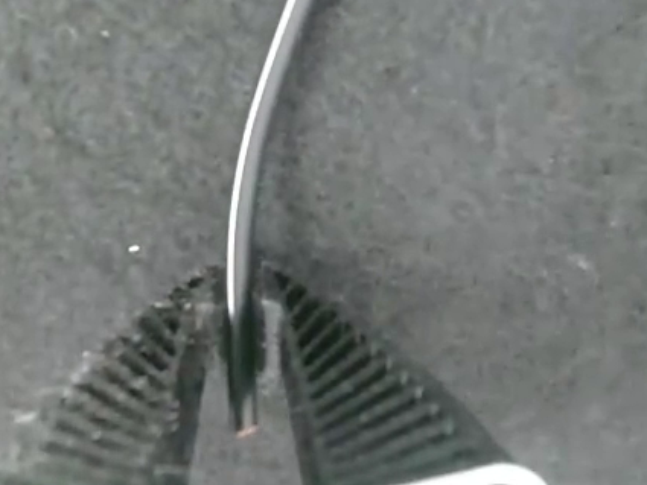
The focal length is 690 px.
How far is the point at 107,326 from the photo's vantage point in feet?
0.42

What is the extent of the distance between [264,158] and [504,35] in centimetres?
4.2

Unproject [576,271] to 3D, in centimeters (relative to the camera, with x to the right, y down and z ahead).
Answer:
(4.4, 0.5, 12.5)

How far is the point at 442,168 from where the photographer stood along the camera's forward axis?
0.11 meters

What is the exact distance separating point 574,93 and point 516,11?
0.055 feet

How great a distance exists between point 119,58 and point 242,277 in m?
0.04

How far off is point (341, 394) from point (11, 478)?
0.04m

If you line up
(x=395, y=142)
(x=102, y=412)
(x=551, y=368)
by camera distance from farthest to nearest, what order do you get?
1. (x=551, y=368)
2. (x=395, y=142)
3. (x=102, y=412)

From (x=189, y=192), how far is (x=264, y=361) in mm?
31

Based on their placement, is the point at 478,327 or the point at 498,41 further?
the point at 478,327

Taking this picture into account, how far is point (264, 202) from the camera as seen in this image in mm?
116

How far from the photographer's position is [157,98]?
0.349 feet

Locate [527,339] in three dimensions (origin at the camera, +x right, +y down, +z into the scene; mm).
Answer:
(38, 18, 132)

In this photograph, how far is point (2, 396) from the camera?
135 mm

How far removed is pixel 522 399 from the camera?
139mm

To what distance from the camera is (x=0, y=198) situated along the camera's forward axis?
0.374ft

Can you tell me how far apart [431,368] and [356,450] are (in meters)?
0.05

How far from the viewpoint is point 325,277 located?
4.88 inches

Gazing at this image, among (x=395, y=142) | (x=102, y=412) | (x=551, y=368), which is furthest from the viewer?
(x=551, y=368)

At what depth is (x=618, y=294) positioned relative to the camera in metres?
0.13

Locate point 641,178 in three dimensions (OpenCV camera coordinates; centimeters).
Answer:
(5.2, -1.1, 11.7)

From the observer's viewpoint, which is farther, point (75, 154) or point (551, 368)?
point (551, 368)
